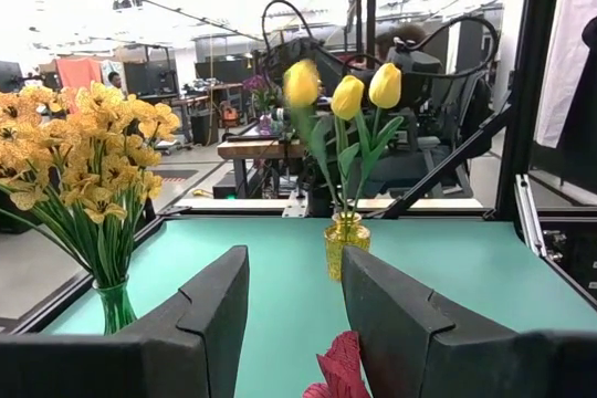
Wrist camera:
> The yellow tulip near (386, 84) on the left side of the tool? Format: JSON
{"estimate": false}
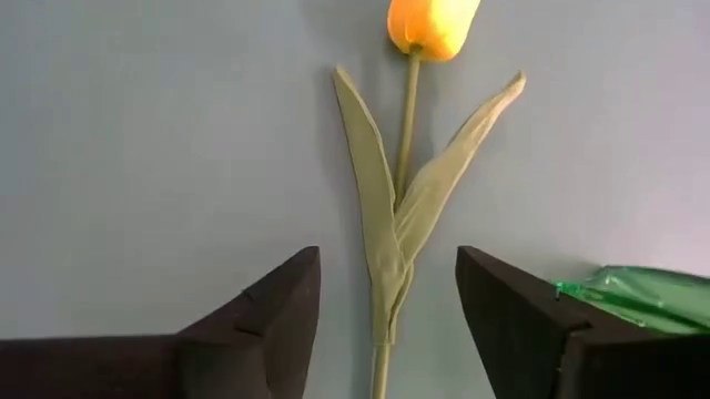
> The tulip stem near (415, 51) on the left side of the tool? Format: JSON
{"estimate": false}
